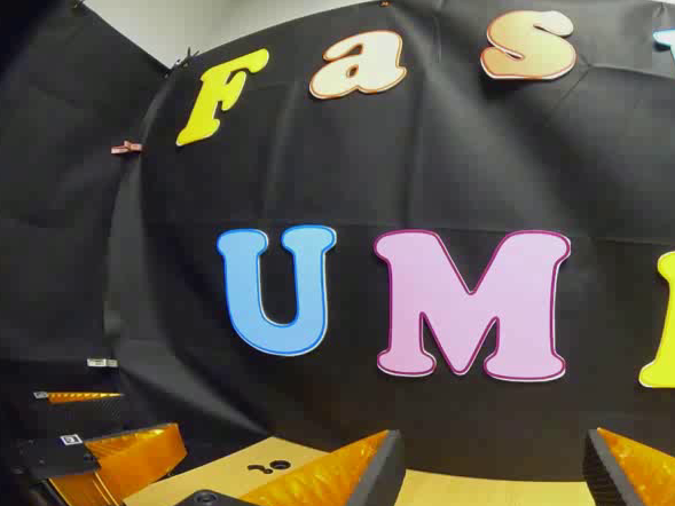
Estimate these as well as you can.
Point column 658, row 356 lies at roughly 41.2 centimeters from the camera.
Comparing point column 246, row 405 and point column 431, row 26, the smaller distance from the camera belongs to point column 431, row 26.
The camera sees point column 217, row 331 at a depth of 89.8 centimeters.
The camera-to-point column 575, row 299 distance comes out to 50.3 centimeters.
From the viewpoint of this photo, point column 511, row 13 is 58.2 centimeters away.
